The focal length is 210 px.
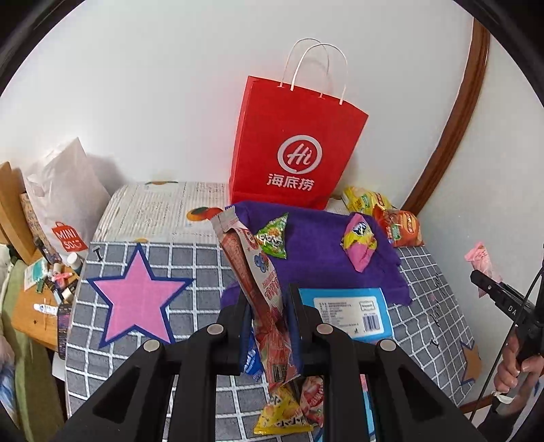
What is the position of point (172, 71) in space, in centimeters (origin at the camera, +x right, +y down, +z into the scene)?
(-19.1, -33.0, 28.6)

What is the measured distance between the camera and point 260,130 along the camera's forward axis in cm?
31.9

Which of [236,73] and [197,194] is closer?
[236,73]

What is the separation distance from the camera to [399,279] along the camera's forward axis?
1.227ft

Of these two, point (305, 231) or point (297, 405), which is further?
point (305, 231)

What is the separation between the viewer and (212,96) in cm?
35.2

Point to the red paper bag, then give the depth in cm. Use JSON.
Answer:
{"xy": [296, 146], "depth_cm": 34.9}

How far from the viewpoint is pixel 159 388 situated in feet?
0.16

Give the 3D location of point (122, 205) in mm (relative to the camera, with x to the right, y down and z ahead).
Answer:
(-325, -69, 380)

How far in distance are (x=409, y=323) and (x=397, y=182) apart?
509 millimetres

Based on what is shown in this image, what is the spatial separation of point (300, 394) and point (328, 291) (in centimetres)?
15.3

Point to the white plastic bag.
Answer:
(68, 200)

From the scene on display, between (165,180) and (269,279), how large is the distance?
1.568 feet

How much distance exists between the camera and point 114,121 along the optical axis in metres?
0.32

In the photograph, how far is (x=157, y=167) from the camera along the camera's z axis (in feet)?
1.44

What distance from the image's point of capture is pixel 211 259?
13.71 inches

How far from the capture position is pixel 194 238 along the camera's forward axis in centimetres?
37.2

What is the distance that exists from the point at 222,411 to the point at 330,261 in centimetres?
33.2

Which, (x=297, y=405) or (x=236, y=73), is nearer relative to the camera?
(x=297, y=405)
